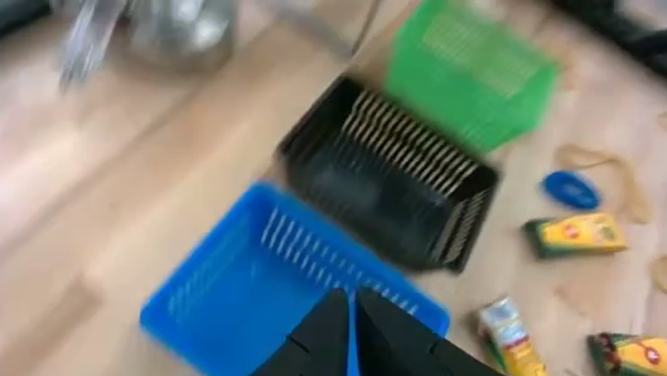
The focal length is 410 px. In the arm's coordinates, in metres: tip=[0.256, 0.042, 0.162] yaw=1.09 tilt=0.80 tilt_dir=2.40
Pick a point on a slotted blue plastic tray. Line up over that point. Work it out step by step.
Slotted blue plastic tray: at (276, 256)
Going straight down, the gripper lands at: (262, 368)
Error right in the picture: about 0.006 m
Error up in the picture: about 0.079 m
Picture right, in the arm's axes = (cos(yaw), sin(yaw)) = (cos(1.09), sin(1.09)) = (0.462, 0.887)
Picture up, in the arm's axes = (-sin(yaw), cos(yaw)) = (-0.887, 0.462)
Move = error right * picture right + error up * picture up = 0.006 * (0.462, 0.887) + 0.079 * (-0.887, 0.462) = (-0.067, 0.042) m
Target = tip + move = (0.256, 0.042) + (-0.067, 0.042) = (0.189, 0.084) m
Length of the move = sqrt((-0.067)^2 + 0.042^2) = 0.079 m
Lined up before the move (within 0.02 m)? 0.079 >= 0.02, so no
